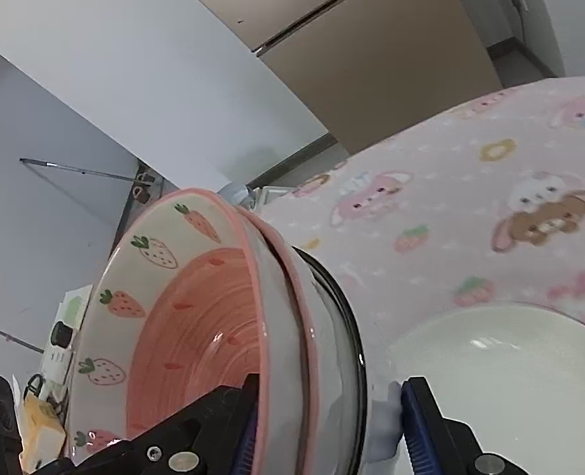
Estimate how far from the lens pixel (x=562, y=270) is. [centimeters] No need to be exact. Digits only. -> 24
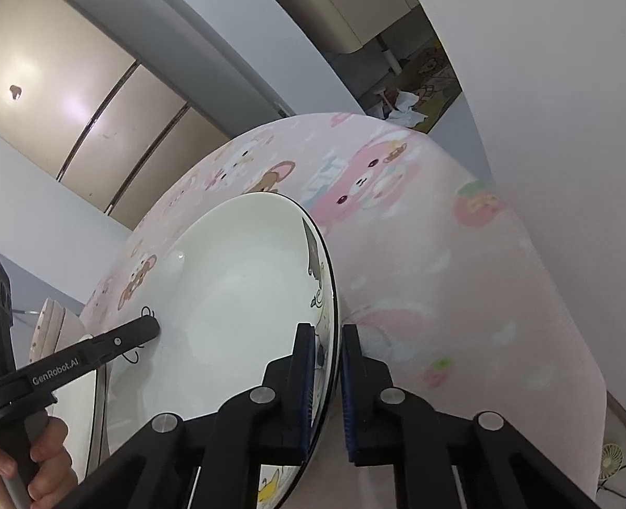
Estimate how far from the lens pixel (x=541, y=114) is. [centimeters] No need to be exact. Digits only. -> 17
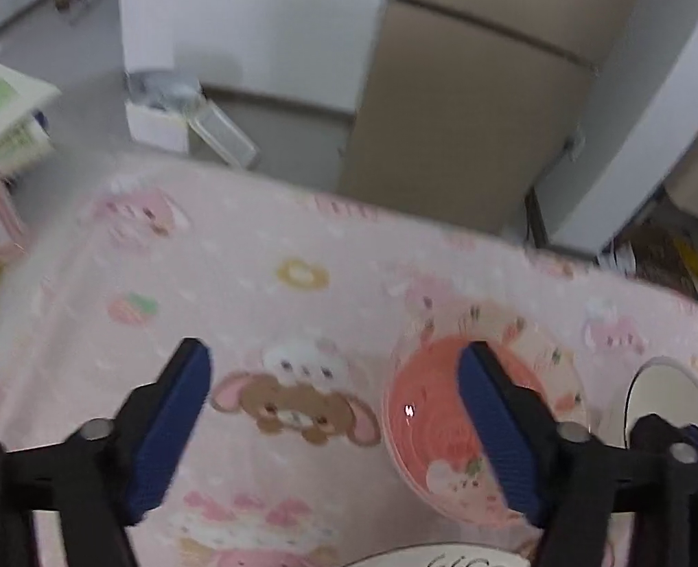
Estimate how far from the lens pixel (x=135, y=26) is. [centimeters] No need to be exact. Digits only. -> 122
